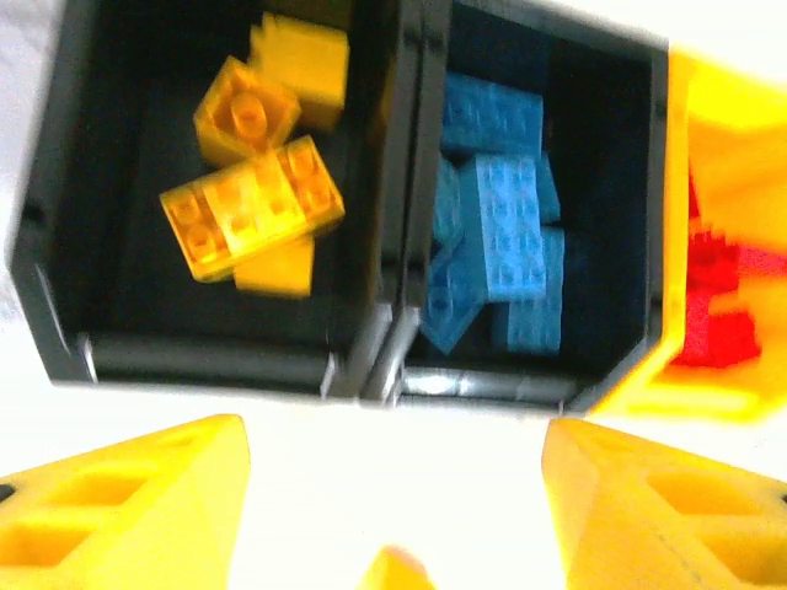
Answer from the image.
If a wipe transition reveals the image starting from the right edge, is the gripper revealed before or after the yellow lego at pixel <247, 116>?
before
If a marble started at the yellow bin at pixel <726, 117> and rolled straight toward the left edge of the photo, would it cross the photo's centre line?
yes
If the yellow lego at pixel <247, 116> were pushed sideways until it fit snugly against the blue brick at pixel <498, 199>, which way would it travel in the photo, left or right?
right
